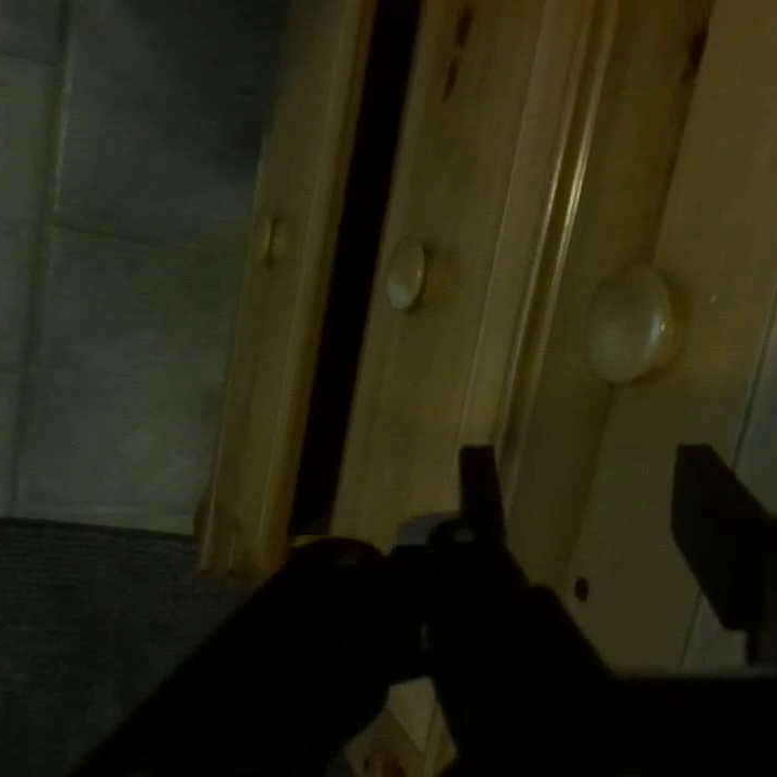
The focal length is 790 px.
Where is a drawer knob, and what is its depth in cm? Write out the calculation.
Position in the image: (406, 276)
Edge pixels: (399, 309), (413, 240)
Size in the image = √((413 − 399)² + (309 − 240)²) = 70 px
Actual size ≈ 4.7 cm
Distance from the camera = focal length × actual size ÷ size in the image = 790 × 4.7 ÷ 70 = 53.0 cm
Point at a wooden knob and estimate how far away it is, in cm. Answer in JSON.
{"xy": [631, 322], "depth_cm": 31.6}
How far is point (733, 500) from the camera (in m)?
0.140
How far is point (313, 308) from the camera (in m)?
0.630
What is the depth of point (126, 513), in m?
0.922
